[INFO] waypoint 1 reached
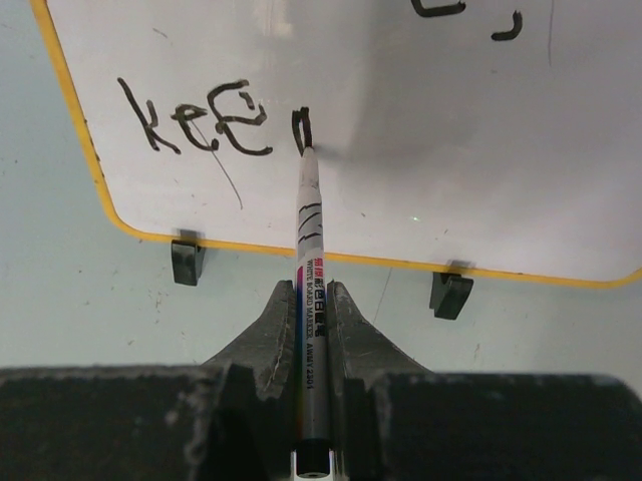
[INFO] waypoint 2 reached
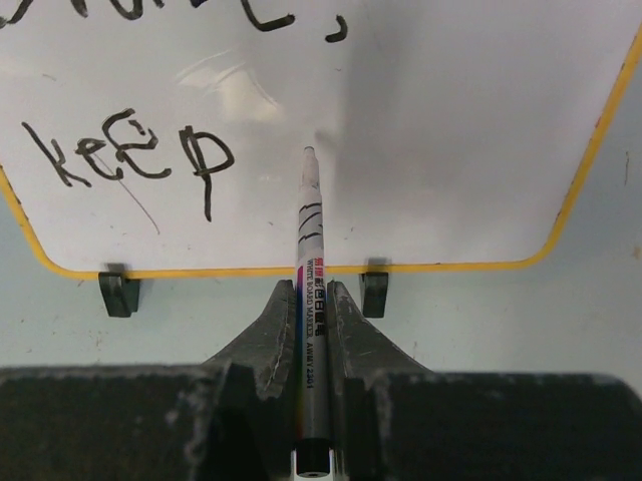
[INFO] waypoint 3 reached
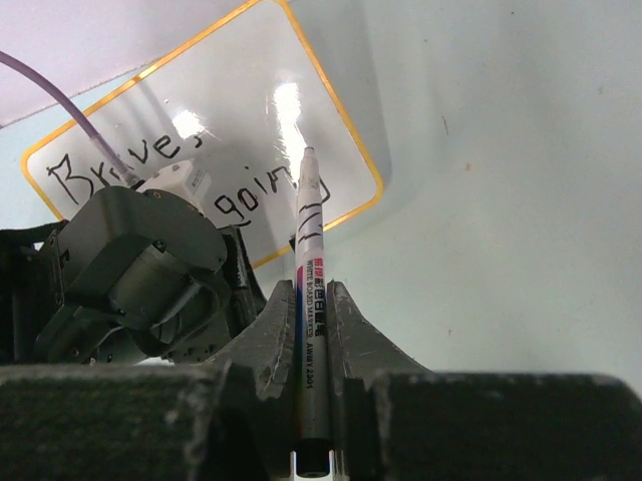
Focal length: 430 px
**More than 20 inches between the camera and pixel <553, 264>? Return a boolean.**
false

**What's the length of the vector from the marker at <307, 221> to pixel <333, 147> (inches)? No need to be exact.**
That's roughly 10 inches.

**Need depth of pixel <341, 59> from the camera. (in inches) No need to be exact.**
Somewhere near 22 inches.

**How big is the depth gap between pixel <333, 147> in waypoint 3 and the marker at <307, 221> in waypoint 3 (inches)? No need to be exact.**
by 10 inches

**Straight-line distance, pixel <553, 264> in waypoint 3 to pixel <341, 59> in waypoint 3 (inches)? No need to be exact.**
About 14 inches apart.

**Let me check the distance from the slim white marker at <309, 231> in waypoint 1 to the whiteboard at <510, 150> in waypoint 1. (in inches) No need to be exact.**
4 inches

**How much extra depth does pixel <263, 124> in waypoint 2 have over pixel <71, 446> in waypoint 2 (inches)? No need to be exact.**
Close to 6 inches.

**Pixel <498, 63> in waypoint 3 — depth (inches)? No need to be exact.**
Pixel <498, 63> in waypoint 3 sits about 18 inches away.

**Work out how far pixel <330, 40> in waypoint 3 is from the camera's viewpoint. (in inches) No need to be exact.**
22 inches from the camera.

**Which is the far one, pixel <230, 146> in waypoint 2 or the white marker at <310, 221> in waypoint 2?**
Pixel <230, 146> in waypoint 2 sits farther back.

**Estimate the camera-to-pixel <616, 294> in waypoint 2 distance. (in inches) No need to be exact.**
11 inches from the camera.

